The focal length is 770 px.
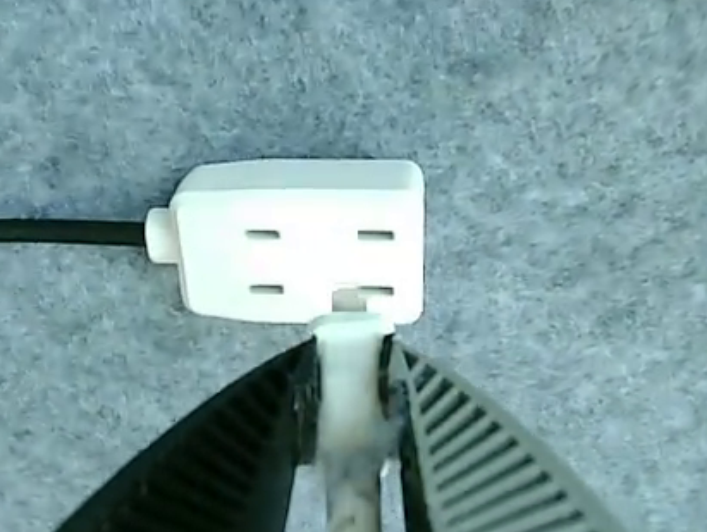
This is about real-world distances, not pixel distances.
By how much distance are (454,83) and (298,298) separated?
5.4cm

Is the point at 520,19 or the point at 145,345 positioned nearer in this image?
the point at 520,19

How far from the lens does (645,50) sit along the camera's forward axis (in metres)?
0.15

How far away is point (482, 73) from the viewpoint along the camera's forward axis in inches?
6.11

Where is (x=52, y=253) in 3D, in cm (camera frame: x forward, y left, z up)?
(17.1, 6.6, 0.3)

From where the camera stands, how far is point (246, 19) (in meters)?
0.15

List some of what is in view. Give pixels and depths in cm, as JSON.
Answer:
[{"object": "white outlet socket", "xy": [301, 236], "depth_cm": 15.2}, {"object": "white two-prong plug", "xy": [353, 386], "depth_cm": 12.9}]

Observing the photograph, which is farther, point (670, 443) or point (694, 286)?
point (670, 443)

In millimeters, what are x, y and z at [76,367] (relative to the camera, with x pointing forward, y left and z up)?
(185, 65, -24)

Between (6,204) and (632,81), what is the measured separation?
0.434ft

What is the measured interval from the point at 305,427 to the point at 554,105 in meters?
0.08

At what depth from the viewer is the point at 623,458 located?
0.20m

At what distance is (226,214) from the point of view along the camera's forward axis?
0.15 meters

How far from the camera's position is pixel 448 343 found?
0.604ft

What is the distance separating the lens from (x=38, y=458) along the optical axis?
0.20m

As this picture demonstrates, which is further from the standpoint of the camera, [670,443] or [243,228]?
[670,443]

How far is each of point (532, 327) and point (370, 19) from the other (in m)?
0.08

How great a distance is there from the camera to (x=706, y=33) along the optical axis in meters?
0.15
